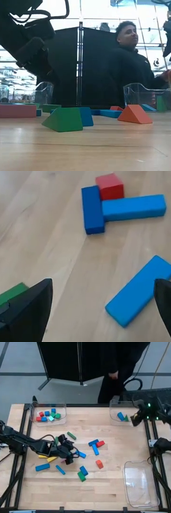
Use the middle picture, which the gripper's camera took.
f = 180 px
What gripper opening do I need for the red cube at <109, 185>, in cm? 3.0
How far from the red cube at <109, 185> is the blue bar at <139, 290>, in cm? 13.8
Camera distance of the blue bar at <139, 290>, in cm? 16.8
